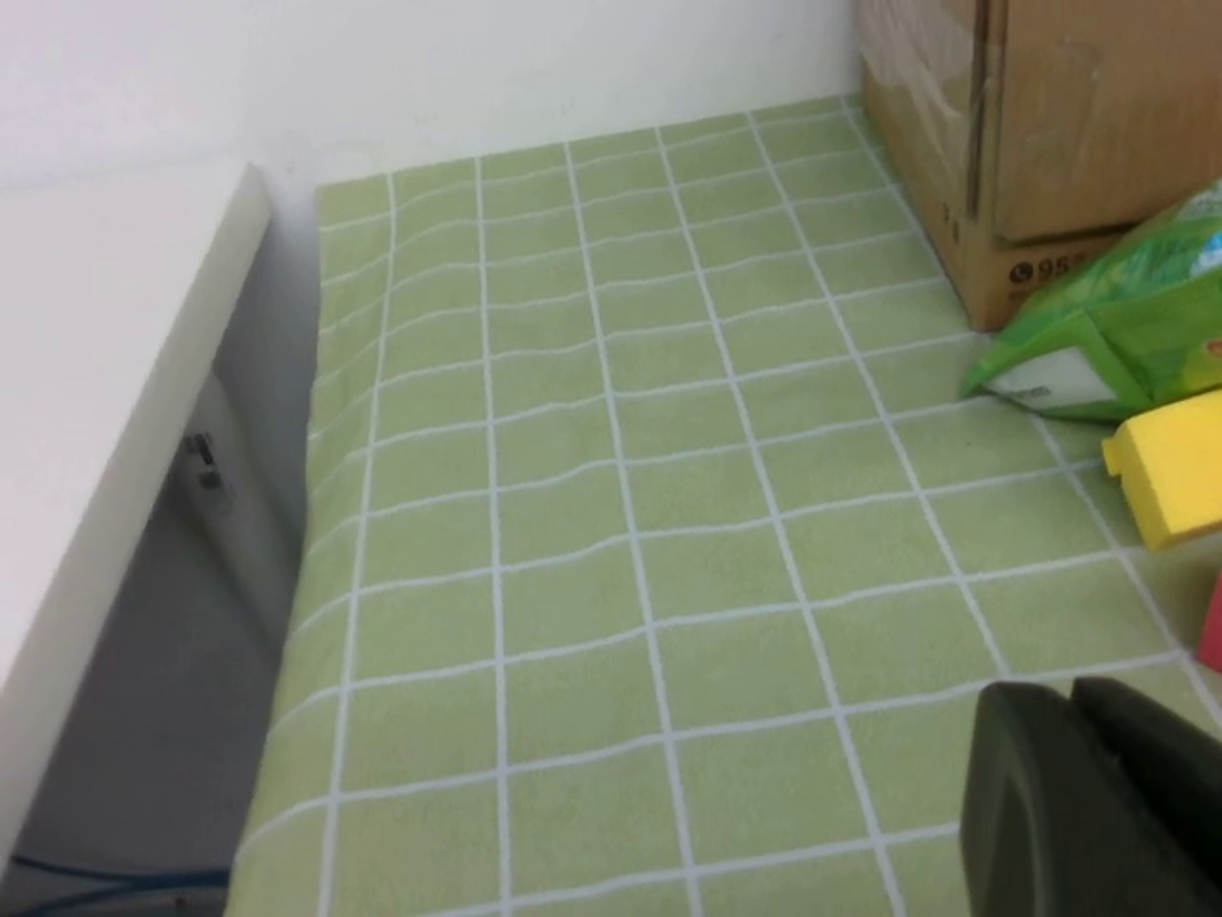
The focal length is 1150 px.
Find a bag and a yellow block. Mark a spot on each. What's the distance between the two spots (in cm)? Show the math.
Bag: at (1114, 342), depth ≈ 34.7 cm
Yellow block: at (1165, 453), depth ≈ 33.0 cm
Offset in the image plane ≈ 3.4 cm
Depth offset = 34.7 - 33.0 = 1.7 cm
Straight-line distance = sqrt(offset in the image plane^2 + depth offset^2) = sqrt(3.4^2 + 1.7^2) = 3.8 cm
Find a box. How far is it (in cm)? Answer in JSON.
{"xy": [1041, 125], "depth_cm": 37.8}
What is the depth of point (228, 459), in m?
0.625
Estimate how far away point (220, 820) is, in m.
0.740
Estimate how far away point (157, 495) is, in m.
0.455
